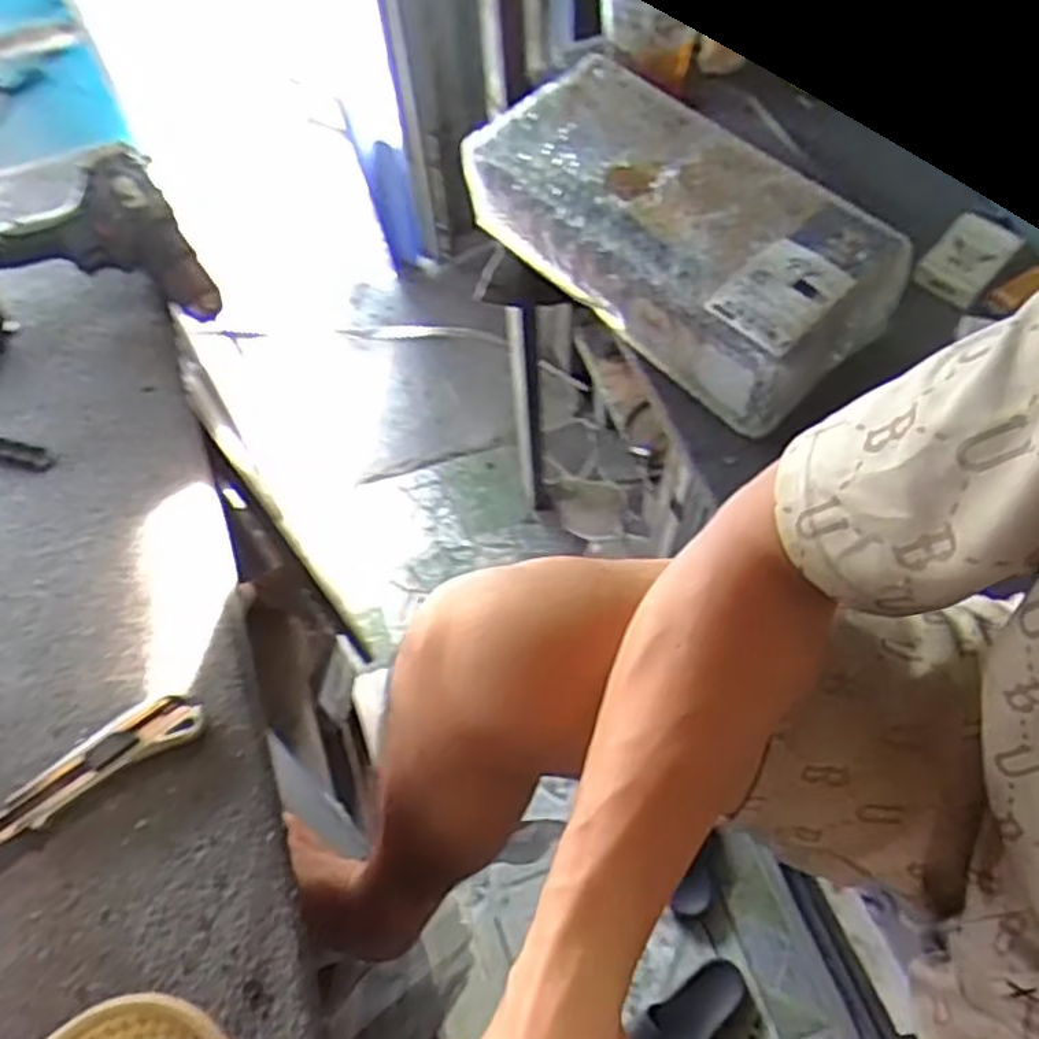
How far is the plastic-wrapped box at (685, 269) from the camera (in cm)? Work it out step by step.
Edge pixels: (522, 98), (848, 356)
Actual size ≈ 36.0 cm
Size in the image = √((848 - 522)² + (356 - 98)²) = 416 px
Focal length ≈ 870 px
Distance from the camera = focal length × actual size / size in the image = 870 × 36.0 / 416 = 75.3 cm
